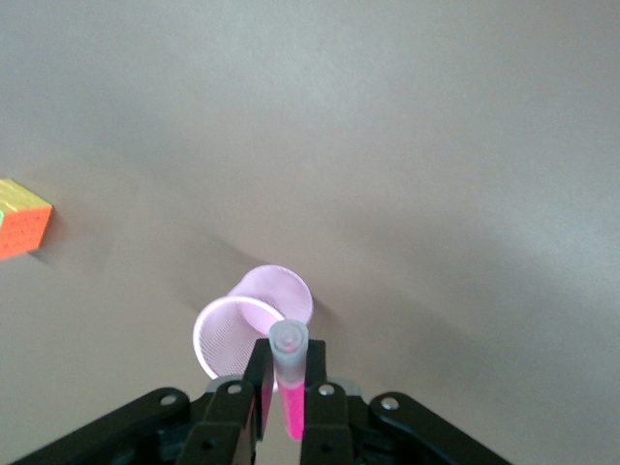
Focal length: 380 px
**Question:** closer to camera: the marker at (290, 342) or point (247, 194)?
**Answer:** marker at (290, 342)

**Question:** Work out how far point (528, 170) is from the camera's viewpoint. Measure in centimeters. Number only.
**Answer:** 33.0

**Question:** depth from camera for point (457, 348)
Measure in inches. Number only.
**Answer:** 14.8

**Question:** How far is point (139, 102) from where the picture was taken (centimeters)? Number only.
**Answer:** 37.3

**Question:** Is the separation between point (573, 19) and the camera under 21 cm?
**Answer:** No.

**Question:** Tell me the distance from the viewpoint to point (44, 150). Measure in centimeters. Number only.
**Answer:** 40.2

